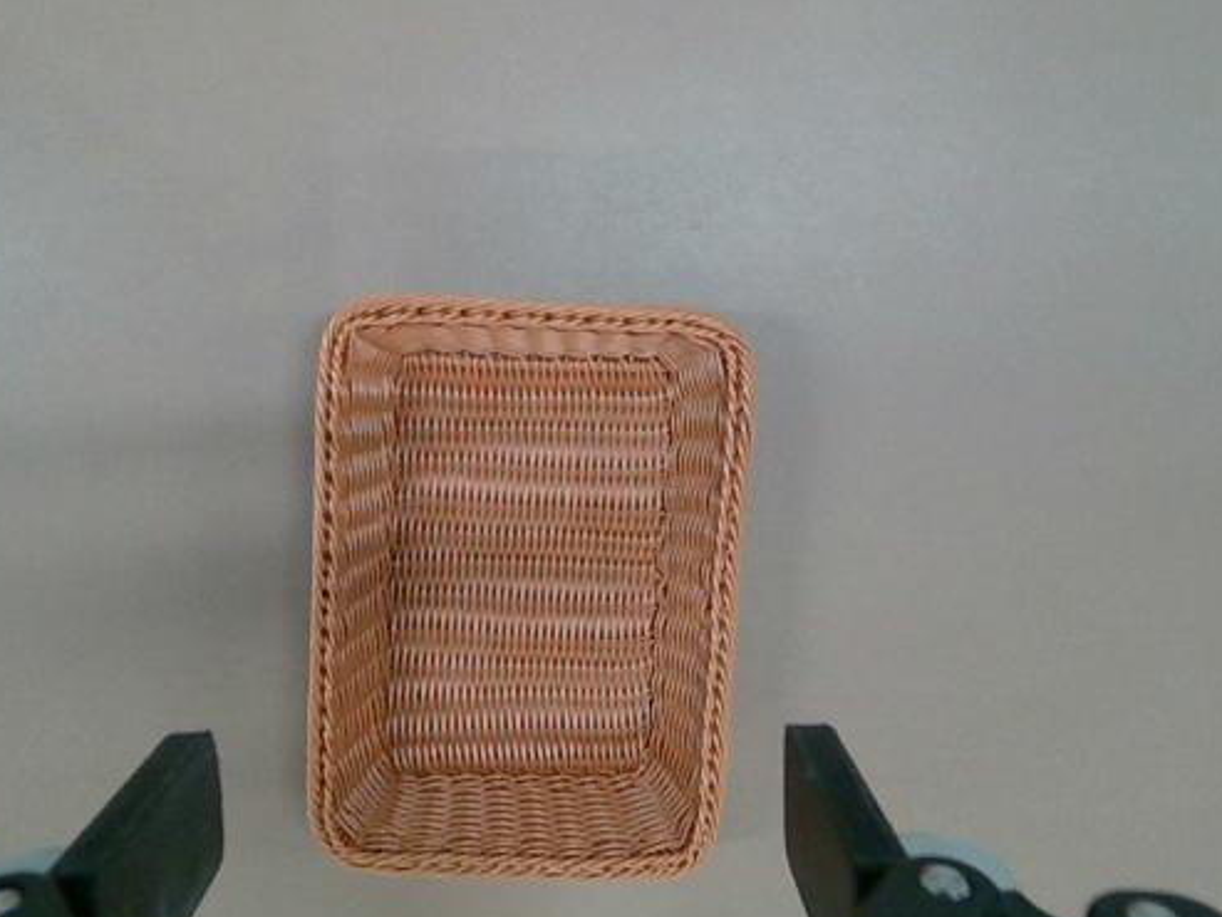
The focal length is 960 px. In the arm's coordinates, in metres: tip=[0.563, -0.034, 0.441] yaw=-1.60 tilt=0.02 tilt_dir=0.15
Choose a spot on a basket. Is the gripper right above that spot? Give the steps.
Basket: at (536, 464)
Going straight down, the gripper lands at: (545, 429)
Offset right in the picture ≈ -0.006 m
Offset up in the picture ≈ -0.022 m
Picture right, in the arm's axes = (cos(yaw), sin(yaw)) = (cos(-1.60), sin(-1.60)) = (-0.029, -1.000)
Picture up, in the arm's axes = (-sin(yaw), cos(yaw)) = (1.000, -0.029)
Move = offset right * picture right + offset up * picture up = -0.006 * (-0.029, -1.000) + (-0.022) * (1.000, -0.029) = (-0.022, 0.007) m
Target = tip + move = (0.563, -0.034) + (-0.022, 0.007) = (0.541, -0.027) m
Length of the move = sqrt((-0.022)^2 + 0.007^2) = 0.023 m
Lined up (within 0.02 m)? 0.023 >= 0.02, so no
